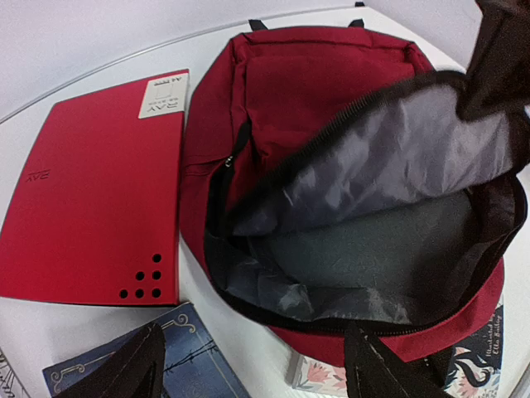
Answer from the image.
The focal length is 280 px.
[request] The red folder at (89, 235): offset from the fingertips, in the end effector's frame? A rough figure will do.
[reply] Left: 16 centimetres / down: 5 centimetres / forward: 13 centimetres
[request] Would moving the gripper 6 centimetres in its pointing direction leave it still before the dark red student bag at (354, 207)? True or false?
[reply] True
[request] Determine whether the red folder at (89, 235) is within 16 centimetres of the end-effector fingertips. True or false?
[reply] False
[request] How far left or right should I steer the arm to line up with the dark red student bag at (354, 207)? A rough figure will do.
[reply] Right: 7 centimetres
